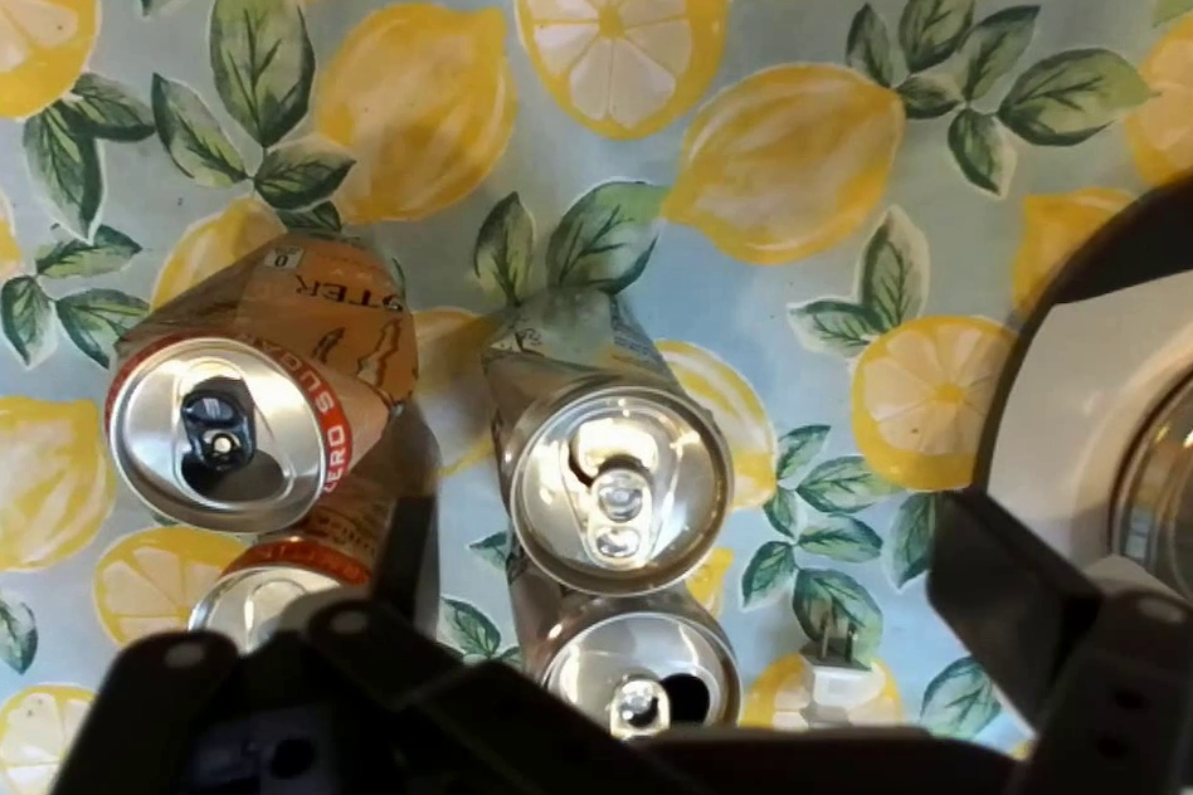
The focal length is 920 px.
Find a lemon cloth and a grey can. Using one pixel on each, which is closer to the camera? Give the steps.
Lemon cloth: at (806, 145), depth: about 34.5 cm
Grey can: at (609, 443), depth: about 21.7 cm
Comparison: 21.7 < 34.5
Closer to the camera: grey can
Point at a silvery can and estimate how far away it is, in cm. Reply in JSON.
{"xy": [632, 654], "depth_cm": 23.3}
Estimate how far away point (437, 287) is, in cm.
35.6
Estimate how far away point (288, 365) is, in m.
0.219
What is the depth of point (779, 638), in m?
0.406
